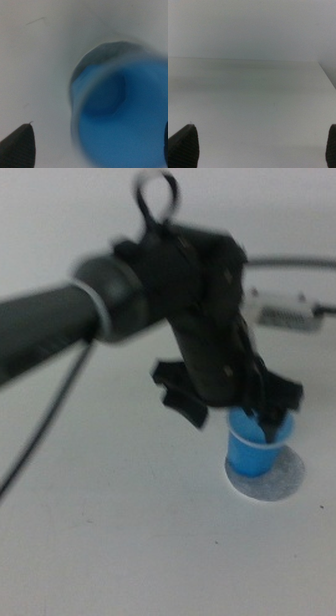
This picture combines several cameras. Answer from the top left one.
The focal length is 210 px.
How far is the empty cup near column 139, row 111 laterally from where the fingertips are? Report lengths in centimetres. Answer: right 3.8 centimeters
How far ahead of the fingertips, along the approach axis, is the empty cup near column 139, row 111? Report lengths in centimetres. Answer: 6.9 centimeters
